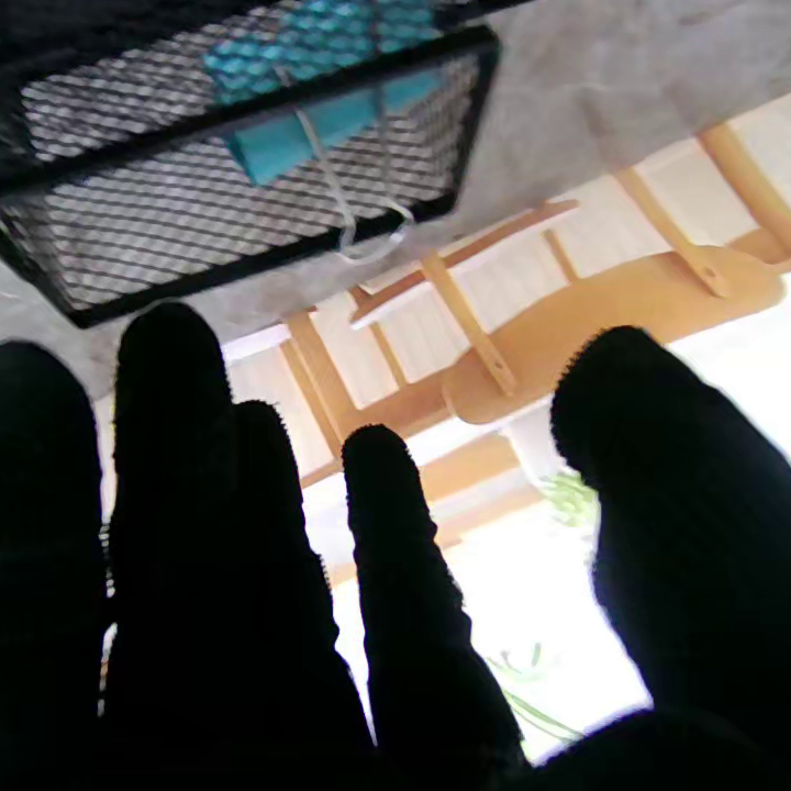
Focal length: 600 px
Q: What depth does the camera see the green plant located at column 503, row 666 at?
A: around 28.2 centimeters
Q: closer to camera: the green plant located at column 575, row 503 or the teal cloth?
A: the teal cloth
